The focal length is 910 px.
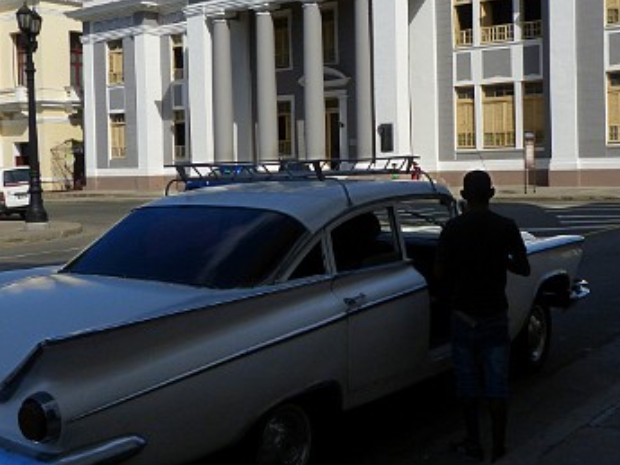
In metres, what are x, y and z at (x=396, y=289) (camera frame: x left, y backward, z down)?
(-0.49, -5.18, 0.32)

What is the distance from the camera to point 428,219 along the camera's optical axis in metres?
6.17

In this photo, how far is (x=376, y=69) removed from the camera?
37.7 meters

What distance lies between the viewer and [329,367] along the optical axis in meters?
4.62

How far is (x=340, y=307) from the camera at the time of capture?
475cm

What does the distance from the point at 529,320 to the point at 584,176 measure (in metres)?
29.4

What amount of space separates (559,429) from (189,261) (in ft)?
8.17

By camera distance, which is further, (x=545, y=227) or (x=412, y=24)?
(x=412, y=24)

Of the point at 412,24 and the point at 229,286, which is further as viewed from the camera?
the point at 412,24

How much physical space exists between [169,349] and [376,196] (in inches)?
75.3

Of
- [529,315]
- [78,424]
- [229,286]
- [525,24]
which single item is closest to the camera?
[78,424]

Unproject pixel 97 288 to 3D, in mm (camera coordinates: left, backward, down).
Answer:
(1071, -4643, 279)

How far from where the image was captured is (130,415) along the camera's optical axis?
368 centimetres

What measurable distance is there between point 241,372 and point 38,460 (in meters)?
0.95

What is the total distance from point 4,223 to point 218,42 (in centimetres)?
2006

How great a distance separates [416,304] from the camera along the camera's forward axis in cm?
529

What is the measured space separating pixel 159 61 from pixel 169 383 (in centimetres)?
4722

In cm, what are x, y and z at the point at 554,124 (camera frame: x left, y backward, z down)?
(-952, -3503, -420)

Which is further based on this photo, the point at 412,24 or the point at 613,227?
the point at 412,24

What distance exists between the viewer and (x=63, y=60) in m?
56.1

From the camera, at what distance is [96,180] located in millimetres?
51958

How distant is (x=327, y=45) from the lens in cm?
4162

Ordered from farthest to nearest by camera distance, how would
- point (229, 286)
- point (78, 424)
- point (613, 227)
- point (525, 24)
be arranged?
point (525, 24) > point (613, 227) > point (229, 286) > point (78, 424)
